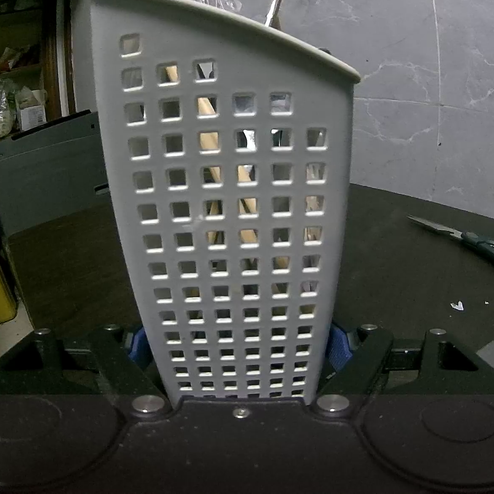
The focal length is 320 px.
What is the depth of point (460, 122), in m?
0.328
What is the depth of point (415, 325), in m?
0.175
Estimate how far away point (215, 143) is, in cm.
7.3
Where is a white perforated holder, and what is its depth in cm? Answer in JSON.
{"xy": [229, 199], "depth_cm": 7.5}
